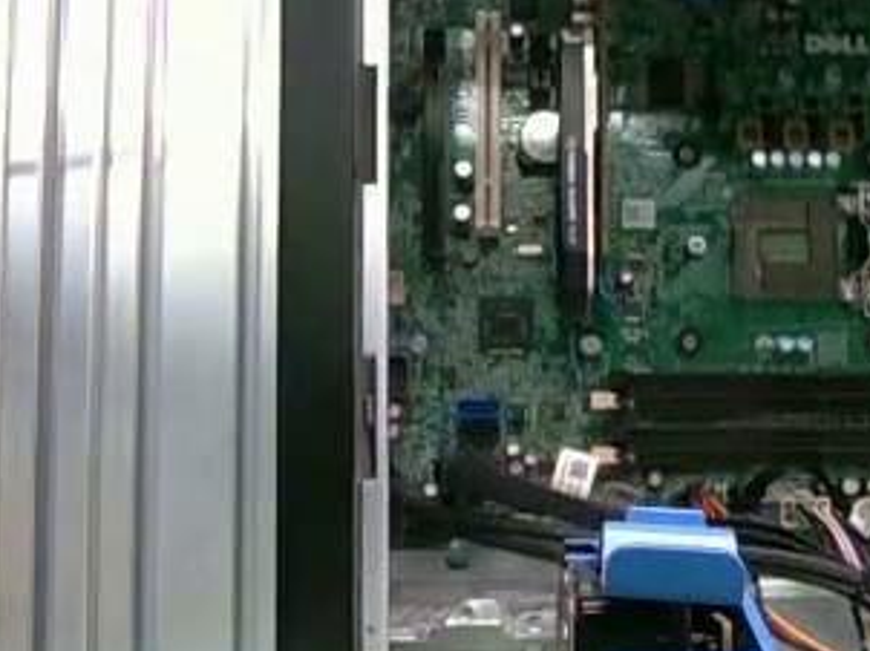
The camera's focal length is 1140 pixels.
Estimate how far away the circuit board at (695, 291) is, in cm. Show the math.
Actual size ≈ 19.2 cm
Edge pixels: (695, 7), (695, 485)
Size in the image = 485 - 7 = 478 px
Depth = focal length × actual size / size in the image = 1140 × 19.2 / 478 = 45.8 cm
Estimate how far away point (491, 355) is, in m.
0.443
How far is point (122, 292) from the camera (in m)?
0.458
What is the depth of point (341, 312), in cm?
28.5
